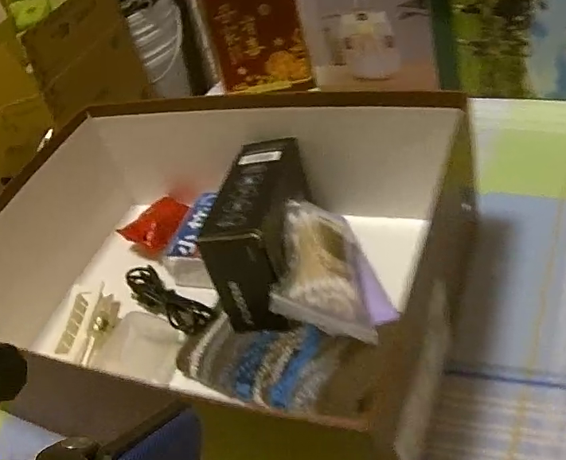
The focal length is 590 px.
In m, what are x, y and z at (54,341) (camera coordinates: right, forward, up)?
(-0.198, 0.477, -0.091)

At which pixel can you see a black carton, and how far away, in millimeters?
[254, 224], 359 millimeters

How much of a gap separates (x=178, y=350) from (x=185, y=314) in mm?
28

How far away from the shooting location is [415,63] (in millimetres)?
581

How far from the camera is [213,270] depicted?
0.375m

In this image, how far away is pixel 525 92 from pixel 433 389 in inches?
14.30

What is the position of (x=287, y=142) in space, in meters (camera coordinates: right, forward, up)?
(0.003, 0.447, 0.066)

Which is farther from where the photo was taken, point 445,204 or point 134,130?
point 134,130

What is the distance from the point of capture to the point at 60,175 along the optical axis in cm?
50.0

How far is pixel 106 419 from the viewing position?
322 mm

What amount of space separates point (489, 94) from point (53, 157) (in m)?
0.422

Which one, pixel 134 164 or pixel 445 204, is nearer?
pixel 445 204

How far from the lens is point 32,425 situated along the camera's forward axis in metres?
0.414

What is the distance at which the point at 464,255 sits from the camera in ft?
1.273

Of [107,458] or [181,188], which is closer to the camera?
[107,458]

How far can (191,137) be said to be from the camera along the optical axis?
0.494 metres

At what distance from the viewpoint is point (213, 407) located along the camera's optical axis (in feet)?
0.807

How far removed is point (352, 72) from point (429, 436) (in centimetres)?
41.0

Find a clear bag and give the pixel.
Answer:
(325, 271)

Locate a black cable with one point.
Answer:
(166,303)

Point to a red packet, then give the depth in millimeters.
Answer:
[154, 220], 517 millimeters
